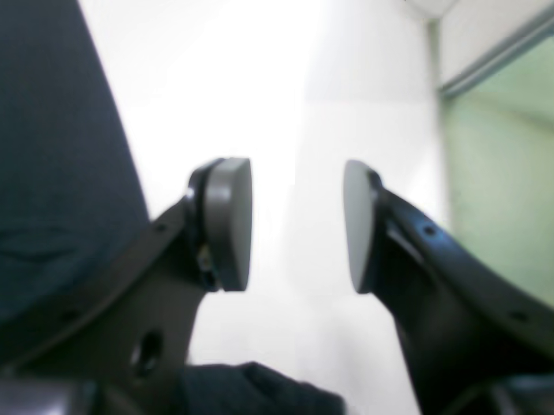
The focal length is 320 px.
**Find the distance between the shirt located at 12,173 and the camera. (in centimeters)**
18.6

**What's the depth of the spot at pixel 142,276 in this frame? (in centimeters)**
6.9

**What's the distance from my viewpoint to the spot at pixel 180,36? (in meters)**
0.239

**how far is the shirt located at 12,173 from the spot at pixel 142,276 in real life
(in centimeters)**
17.1

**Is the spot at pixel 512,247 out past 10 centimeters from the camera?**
Yes.

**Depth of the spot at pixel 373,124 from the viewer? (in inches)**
11.0

